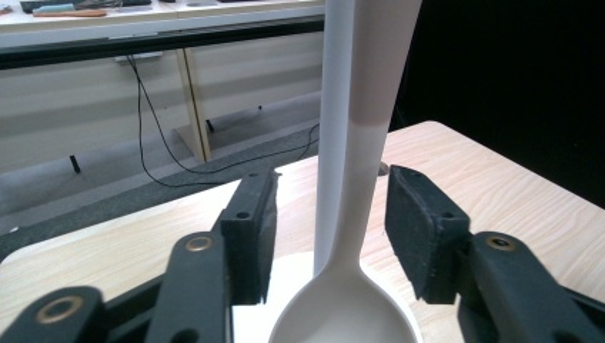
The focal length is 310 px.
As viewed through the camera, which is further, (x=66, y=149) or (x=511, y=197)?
(x=66, y=149)

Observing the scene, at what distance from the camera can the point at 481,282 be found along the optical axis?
62 millimetres

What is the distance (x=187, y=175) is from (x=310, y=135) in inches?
29.72

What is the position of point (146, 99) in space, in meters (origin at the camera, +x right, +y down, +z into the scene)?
(-0.646, -0.299, 1.283)

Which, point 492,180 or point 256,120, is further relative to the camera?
point 256,120

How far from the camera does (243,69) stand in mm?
1482

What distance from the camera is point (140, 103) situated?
4.191 feet

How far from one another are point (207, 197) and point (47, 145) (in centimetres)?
108.0

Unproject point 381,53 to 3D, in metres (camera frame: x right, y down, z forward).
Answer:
(0.017, -0.025, 0.065)

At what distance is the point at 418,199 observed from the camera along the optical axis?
0.274ft

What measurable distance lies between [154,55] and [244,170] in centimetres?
65.8

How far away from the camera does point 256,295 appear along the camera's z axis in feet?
0.25

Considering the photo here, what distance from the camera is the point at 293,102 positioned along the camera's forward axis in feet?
7.32

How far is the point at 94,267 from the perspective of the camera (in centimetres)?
37.3

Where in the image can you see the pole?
(336, 107)

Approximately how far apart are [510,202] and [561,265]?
12.1 cm

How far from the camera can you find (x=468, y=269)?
70 millimetres

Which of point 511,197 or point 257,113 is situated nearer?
point 511,197

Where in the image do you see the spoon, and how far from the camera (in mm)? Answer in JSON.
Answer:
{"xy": [364, 186], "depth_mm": 87}
